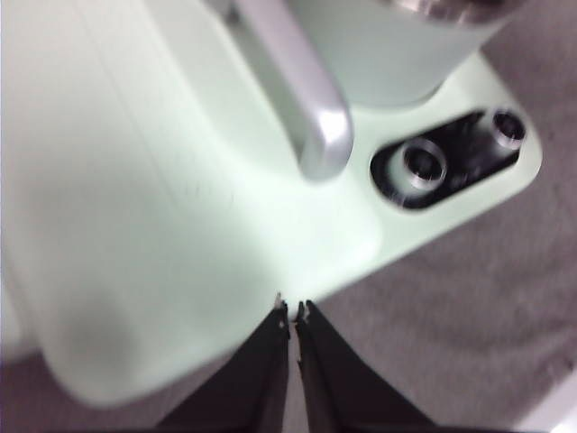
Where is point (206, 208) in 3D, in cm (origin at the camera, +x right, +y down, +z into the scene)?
(-4.1, -0.4, 19.1)

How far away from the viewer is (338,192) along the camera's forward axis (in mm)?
218

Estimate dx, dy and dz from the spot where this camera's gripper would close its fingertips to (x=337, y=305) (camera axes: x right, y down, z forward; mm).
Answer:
(29, 32, 163)

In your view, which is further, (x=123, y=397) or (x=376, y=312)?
(x=376, y=312)

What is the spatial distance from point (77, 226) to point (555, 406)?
13.60 inches

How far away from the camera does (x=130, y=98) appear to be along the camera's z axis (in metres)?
0.199

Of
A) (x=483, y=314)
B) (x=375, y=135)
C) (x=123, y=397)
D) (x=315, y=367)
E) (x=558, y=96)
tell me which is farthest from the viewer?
(x=558, y=96)

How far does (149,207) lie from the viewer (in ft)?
0.604

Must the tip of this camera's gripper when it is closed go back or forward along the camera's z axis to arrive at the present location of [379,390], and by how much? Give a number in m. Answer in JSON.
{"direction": "back", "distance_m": 0.047}

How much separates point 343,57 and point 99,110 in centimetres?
13.9

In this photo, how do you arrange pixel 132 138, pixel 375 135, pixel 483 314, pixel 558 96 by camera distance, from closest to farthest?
pixel 132 138
pixel 375 135
pixel 483 314
pixel 558 96

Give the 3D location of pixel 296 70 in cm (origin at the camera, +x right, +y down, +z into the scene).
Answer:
(0.0, -6.7, 18.8)

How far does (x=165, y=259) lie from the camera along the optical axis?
17.8 centimetres

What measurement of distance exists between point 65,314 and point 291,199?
0.110 m

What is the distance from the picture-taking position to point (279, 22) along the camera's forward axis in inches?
7.68

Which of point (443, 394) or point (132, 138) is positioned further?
point (443, 394)

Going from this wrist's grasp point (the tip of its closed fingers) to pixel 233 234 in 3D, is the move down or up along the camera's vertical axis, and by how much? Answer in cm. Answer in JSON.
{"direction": "up", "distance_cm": 2.2}

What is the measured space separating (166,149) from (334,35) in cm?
11.8

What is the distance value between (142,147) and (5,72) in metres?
0.070

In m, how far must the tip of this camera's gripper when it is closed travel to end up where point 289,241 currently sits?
0.078

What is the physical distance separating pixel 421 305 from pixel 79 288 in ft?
0.756

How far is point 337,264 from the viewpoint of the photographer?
20.7 cm

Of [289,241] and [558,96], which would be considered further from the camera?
[558,96]

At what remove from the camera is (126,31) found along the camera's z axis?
0.697 ft

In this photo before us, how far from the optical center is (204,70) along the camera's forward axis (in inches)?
8.52

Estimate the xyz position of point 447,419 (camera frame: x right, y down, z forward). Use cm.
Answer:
(10.4, 13.9, 28.1)

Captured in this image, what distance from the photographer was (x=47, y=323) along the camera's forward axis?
160mm
